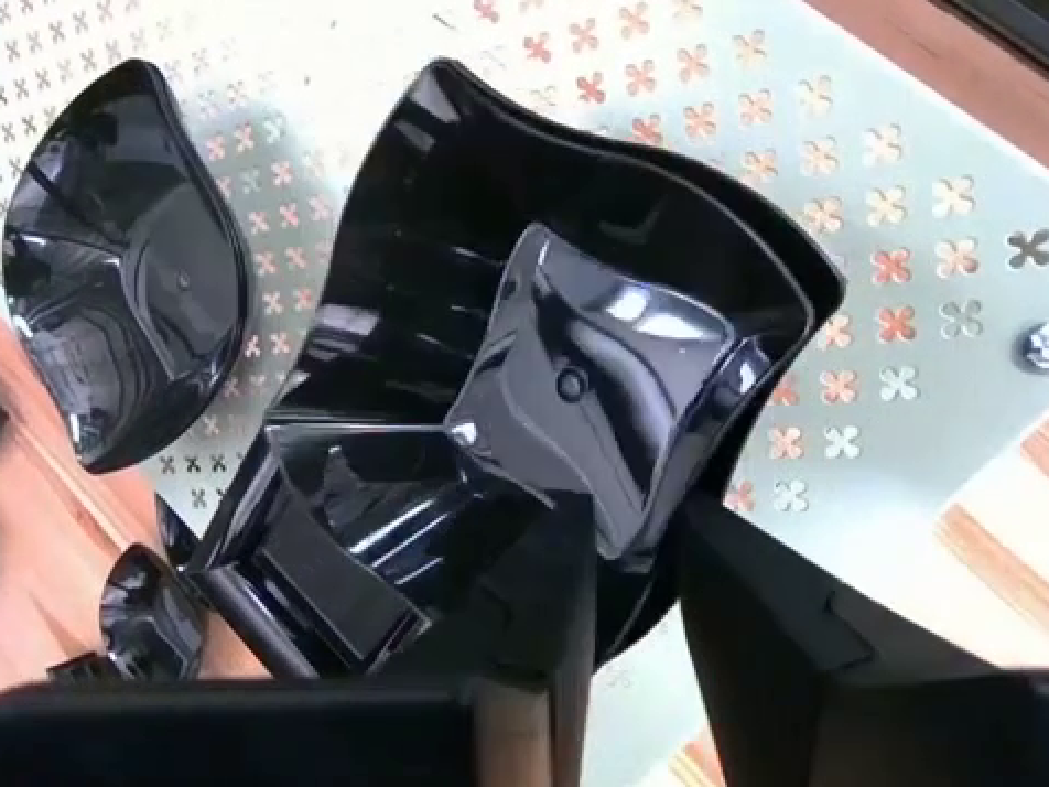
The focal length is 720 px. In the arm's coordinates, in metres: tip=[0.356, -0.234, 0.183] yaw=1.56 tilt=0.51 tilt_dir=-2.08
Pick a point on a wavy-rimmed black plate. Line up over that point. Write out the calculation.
Wavy-rimmed black plate: pixel (585, 351)
Spot straight below the gripper: (640, 517)
Offset right in the image: about -0.010 m
Offset up in the image: about 0.025 m
Image right, in the arm's axes = (cos(yaw), sin(yaw)) = (cos(1.56), sin(1.56)) = (0.011, 1.000)
Image up, in the arm's axes = (-sin(yaw), cos(yaw)) = (-1.000, 0.011)
Move = offset right * image right + offset up * image up = -0.010 * (0.011, 1.000) + 0.025 * (-1.000, 0.011) = (-0.025, -0.010) m
Goal = tip + move = (0.356, -0.234) + (-0.025, -0.010) = (0.331, -0.244) m
Distance to move = sqrt((-0.025)^2 + (-0.010)^2) = 0.027 m
Lined up before moving (within 0.02 m)? 0.027 >= 0.02, so no
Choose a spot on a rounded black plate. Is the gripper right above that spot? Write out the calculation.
Rounded black plate: pixel (120, 263)
Spot straight below the gripper: (640, 517)
Offset right in the image: about -0.150 m
Offset up in the image: about 0.043 m
Image right, in the arm's axes = (cos(yaw), sin(yaw)) = (cos(1.56), sin(1.56)) = (0.011, 1.000)
Image up, in the arm's axes = (-sin(yaw), cos(yaw)) = (-1.000, 0.011)
Move = offset right * image right + offset up * image up = -0.150 * (0.011, 1.000) + 0.043 * (-1.000, 0.011) = (-0.045, -0.150) m
Goal = tip + move = (0.356, -0.234) + (-0.045, -0.150) = (0.311, -0.384) m
Distance to move = sqrt((-0.045)^2 + (-0.150)^2) = 0.157 m
Lined up (within 0.02 m)? 0.157 >= 0.02, so no
